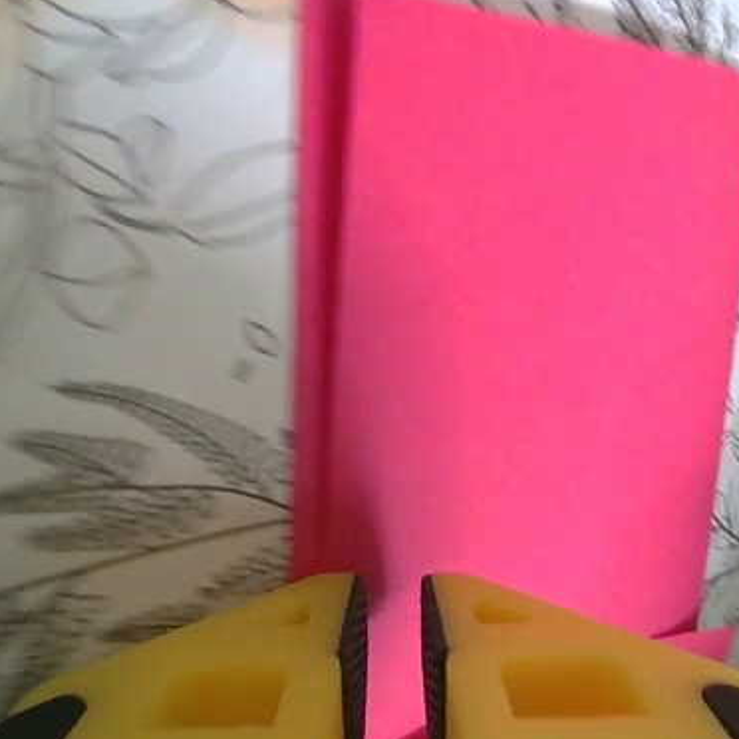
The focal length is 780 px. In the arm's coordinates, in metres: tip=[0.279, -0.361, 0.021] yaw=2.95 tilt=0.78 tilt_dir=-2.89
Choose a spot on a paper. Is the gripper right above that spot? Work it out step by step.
Paper: pixel (525, 247)
Going straight down, the gripper lands at: (368, 591)
Gap right in the picture ≈ 0.028 m
Gap up in the picture ≈ 0.042 m
Picture right, in the arm's axes = (cos(yaw), sin(yaw)) = (cos(2.95), sin(2.95)) = (-0.982, 0.190)
Picture up, in the arm's axes = (-sin(yaw), cos(yaw)) = (-0.190, -0.982)
Move = gap right · picture right + gap up · picture up = 0.028 · (-0.982, 0.190) + 0.042 · (-0.190, -0.982) = (-0.035, -0.036) m
Target = tip + move = (0.279, -0.361) + (-0.035, -0.036) = (0.244, -0.397) m
Distance to move = √((-0.035)² + (-0.036)²) = 0.050 m
Lined up (within 0.02 m)? 0.050 ≥ 0.02, so no
